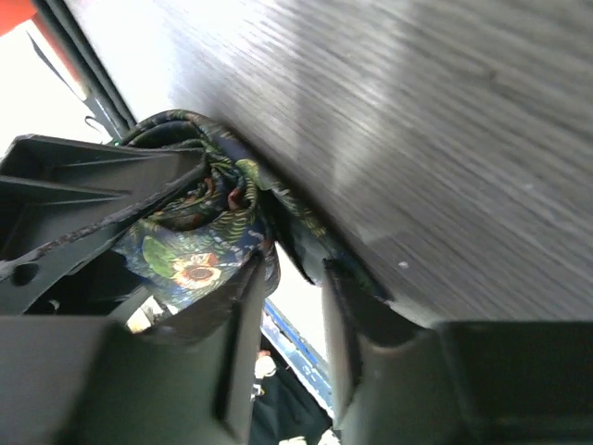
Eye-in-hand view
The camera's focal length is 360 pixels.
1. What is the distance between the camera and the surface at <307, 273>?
Approx. 17.3cm
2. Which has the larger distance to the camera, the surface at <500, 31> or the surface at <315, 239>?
The surface at <315, 239>
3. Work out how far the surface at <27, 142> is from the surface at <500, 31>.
Approx. 17.9cm
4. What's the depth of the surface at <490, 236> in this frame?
Approx. 6.9cm
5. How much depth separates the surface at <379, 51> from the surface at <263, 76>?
Approx. 3.8cm
